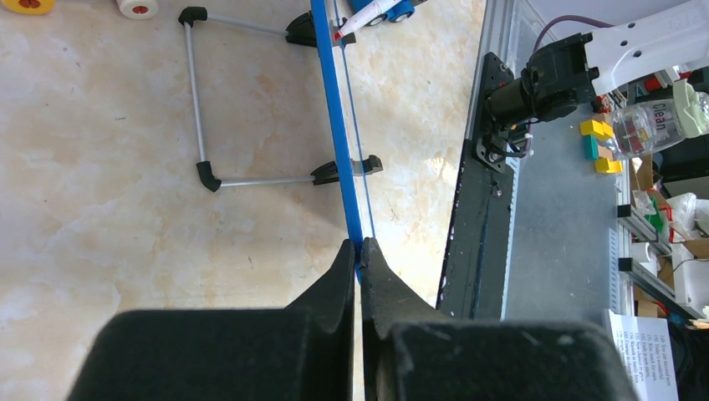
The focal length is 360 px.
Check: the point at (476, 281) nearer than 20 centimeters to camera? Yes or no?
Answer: No.
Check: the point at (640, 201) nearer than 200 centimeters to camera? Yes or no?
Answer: Yes.
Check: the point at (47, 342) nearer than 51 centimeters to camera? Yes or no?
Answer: Yes.
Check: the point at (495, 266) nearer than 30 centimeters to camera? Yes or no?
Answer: No.
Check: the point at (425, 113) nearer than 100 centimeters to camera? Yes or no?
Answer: Yes.
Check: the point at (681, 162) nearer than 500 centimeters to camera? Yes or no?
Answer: Yes.
